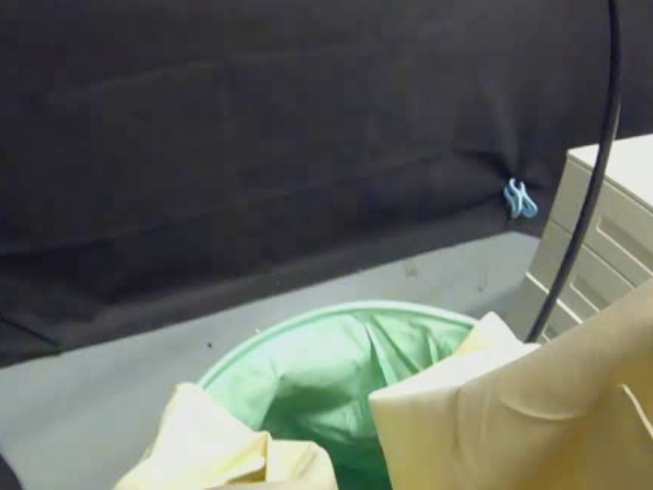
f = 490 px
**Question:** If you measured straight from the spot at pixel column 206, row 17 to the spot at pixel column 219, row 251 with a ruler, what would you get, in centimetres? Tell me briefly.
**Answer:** Just about 55.5 centimetres.

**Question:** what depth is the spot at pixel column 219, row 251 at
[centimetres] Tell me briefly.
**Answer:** Close to 102.4 centimetres.

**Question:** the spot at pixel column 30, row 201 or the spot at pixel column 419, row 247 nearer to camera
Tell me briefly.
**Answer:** The closer one is the spot at pixel column 30, row 201.

